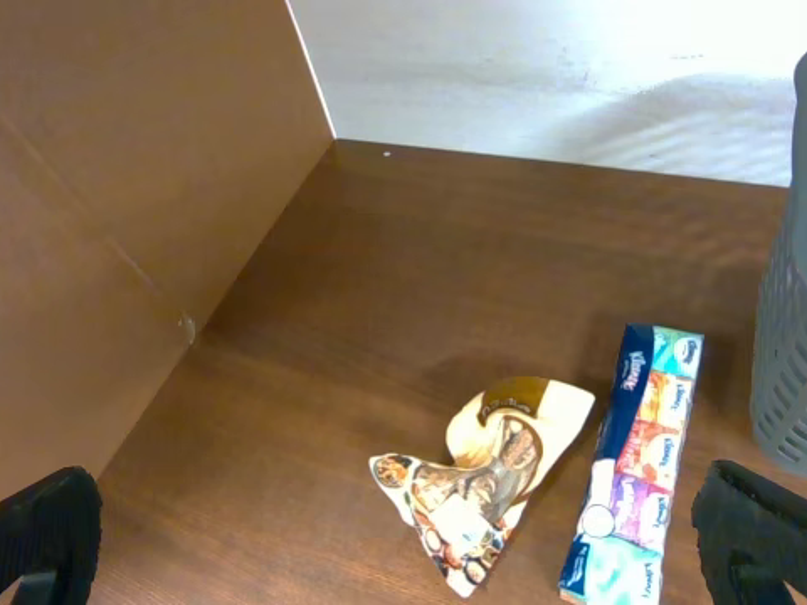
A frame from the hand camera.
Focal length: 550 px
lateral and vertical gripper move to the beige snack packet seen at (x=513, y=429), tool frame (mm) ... 86 to the right, 265 down
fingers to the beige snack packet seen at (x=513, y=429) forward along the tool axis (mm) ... 345
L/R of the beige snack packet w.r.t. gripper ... right
